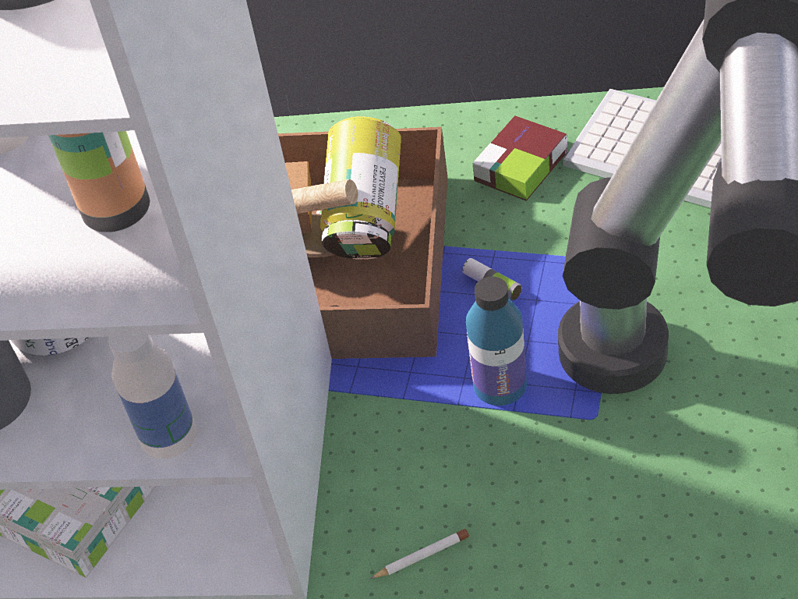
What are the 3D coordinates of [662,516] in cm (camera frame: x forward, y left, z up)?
(120.8, -23.4, -19.3)

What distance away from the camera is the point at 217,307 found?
922 mm

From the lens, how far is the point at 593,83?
2795mm

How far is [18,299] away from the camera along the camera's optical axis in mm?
949

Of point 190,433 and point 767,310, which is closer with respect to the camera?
point 190,433

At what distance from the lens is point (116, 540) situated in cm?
124.3

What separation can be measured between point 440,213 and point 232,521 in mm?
404

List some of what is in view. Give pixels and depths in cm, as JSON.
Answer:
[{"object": "battery", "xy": [484, 271], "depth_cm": 140.2}, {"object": "box", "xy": [520, 157], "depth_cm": 149.6}]

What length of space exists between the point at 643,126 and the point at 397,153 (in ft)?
1.17

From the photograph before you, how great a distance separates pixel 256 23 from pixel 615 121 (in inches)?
66.29

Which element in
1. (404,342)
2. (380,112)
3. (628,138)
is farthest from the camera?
(380,112)

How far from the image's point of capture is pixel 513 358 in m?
1.26

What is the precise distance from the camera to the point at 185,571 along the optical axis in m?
1.21

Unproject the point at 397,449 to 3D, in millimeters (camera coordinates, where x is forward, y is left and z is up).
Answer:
(1289, 1, -142)

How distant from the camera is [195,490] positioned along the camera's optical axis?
1.27 metres

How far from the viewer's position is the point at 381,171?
1376 millimetres

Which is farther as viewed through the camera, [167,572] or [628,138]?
[628,138]

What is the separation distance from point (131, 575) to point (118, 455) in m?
0.19
